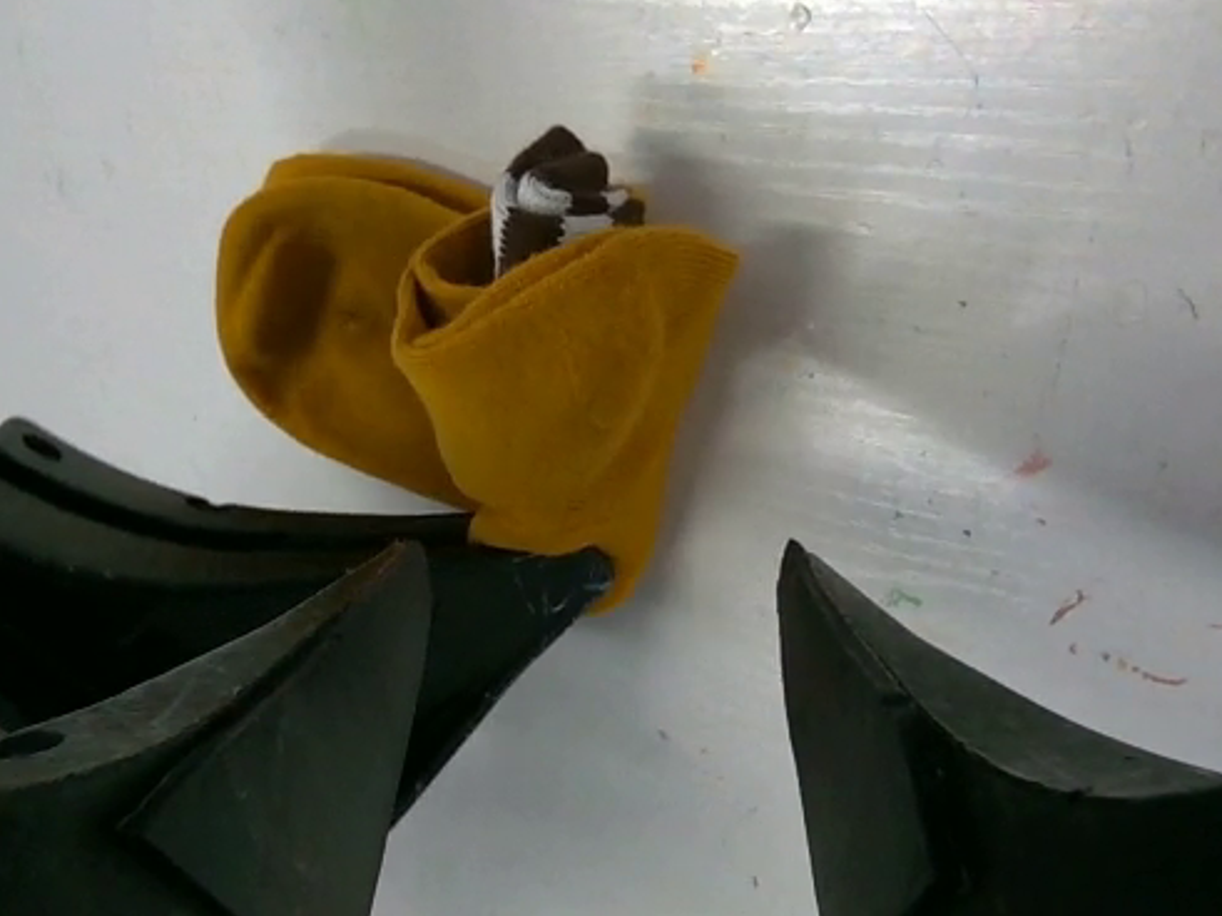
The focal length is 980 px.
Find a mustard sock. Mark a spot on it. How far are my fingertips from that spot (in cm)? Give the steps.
Where the fingertips would meet: at (599, 574), depth: about 14.9 cm
Mustard sock: at (319, 247), depth: about 22.2 cm
Ahead = object depth - fingertip depth = 22.2 - 14.9 = 7.3 cm
Right of the fingertips: about -6.6 cm
Down from the fingertips: about -6.5 cm
Straight-line distance = sqrt(ahead^2 + right^2 + down^2) = sqrt(7.3^2 + (-6.6)^2 + (-6.5)^2) = 11.8 cm
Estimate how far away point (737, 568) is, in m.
0.213
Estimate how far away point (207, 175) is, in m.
0.271
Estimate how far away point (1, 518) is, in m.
0.161
